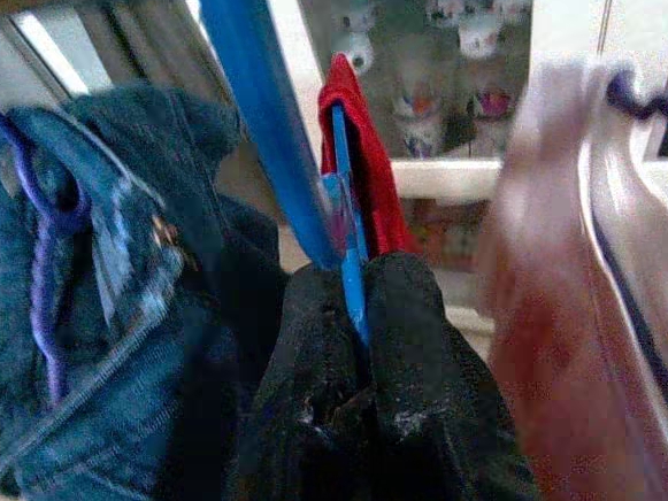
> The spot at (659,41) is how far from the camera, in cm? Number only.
39
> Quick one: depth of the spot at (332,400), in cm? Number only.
6
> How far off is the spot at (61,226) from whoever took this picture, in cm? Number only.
19
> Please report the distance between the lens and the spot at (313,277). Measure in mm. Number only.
83
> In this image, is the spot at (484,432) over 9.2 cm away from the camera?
no
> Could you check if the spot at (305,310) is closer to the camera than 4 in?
yes
